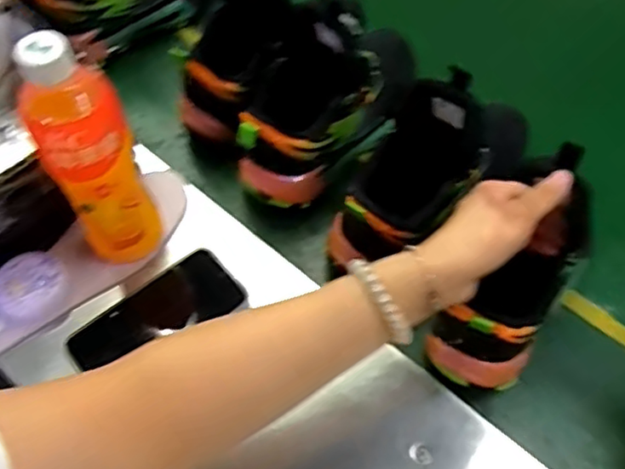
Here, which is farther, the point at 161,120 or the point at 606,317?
the point at 161,120

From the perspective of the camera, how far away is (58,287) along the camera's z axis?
526 millimetres

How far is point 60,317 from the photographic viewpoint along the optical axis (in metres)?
0.537

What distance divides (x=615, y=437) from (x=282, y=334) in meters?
0.323

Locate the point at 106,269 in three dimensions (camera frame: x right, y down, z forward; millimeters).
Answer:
(-185, 32, 557)

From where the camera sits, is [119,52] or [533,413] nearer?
[533,413]

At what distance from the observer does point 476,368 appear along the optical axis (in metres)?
0.493

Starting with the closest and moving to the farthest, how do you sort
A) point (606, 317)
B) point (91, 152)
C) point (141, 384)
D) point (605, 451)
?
point (141, 384) → point (91, 152) → point (605, 451) → point (606, 317)

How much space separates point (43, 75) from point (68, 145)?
0.048 metres

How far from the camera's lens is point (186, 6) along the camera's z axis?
0.763 meters

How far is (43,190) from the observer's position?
1.686 feet

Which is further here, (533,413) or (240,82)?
(240,82)

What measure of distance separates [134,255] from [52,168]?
0.443ft

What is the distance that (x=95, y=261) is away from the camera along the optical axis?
55.9cm

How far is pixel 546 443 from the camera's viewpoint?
19.97 inches

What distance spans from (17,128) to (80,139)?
0.207 meters

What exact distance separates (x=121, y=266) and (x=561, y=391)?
0.409 m

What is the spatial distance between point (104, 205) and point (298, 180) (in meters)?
0.187

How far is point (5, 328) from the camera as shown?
526 mm

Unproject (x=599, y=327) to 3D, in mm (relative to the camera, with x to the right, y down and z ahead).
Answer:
(266, 87, 573)

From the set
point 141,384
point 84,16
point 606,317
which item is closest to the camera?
point 141,384

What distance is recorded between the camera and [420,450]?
47.3cm

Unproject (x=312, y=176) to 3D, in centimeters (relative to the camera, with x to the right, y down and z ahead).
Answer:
(0.0, -5.4, 60.4)
